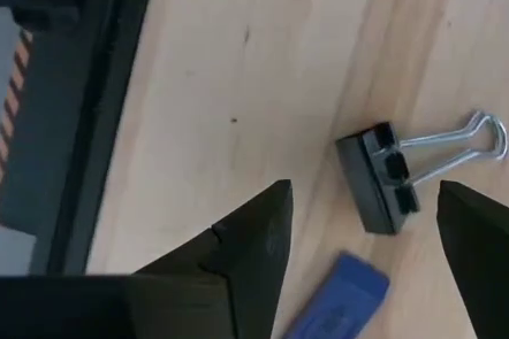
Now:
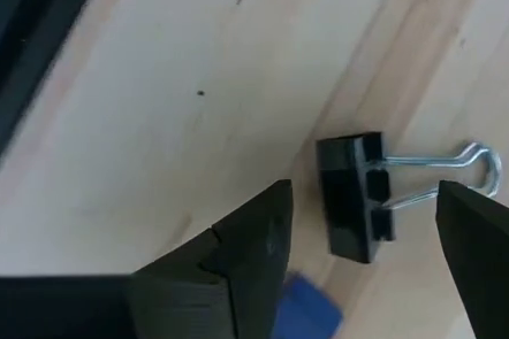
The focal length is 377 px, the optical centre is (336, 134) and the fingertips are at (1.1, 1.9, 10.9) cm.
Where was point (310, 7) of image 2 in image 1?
[307, 27]
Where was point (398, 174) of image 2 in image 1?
[413, 154]
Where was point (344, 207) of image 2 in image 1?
[367, 192]
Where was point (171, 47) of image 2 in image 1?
[202, 89]
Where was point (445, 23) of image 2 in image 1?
[429, 10]
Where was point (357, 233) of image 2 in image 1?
[385, 211]
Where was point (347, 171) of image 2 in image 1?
[364, 162]
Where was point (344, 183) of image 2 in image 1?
[364, 172]
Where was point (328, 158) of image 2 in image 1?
[347, 153]
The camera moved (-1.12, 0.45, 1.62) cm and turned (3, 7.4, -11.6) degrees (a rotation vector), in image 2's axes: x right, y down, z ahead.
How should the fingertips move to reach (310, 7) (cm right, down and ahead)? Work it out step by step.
Match in image 1: (307, 27)
Lens distortion: small
Corrected for the turn = (307, 27) rotated by (-3, -7.4, 11.6) degrees = (279, 38)
Parallax in x = 279 - 310 = -31 px
Pixels from centre = 279 - 336 = -57 px
Depth = (focal length * move right - pixels from centre * move ahead) / parallax = (377 * (-1.12) - (-57) * 1.62) / (-31) = (-422.24 - (-92.34)) / (-31) = -329.9 / (-31) = 10.6 cm
Right of the camera = (x - centre x) * depth / focal length = (310 - 336) * 10.6 / 377 = -0.7 cm
Down from the camera = (y - centre y) * depth / focal length = (7 - 134) * 10.6 / 377 = -3.6 cm
Offset = (right, down, depth) - fingertips = (-0.7, -3.6, 10.6) - (1.1, 1.9, 10.9) = (-1.8, -5.5, -0.3) cm
Between the fingers? no
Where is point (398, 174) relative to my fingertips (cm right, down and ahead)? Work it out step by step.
Match in image 1: (413, 154)
Lens distortion: small
Corrected for the turn = (413, 154) rotated by (-3, -7.4, 11.6) degrees = (356, 183)
Parallax in x = 356 - 398 = -42 px
Pixels from centre = 356 - 336 = 20 px
Depth = (focal length * move right - pixels from centre * move ahead) / parallax = (377 * (-1.12) - 20 * 1.62) / (-42) = (-422.24 - 32.4) / (-42) = -454.64 / (-42) = 10.8 cm
Right of the camera = (x - centre x) * depth / focal length = (398 - 336) * 10.8 / 377 = 1.8 cm
Down from the camera = (y - centre y) * depth / focal length = (174 - 134) * 10.8 / 377 = 1.1 cm
Offset = (right, down, depth) - fingertips = (1.8, 1.1, 10.8) - (1.1, 1.9, 10.9) = (0.7, -0.8, -0.1) cm
Between the fingers? yes
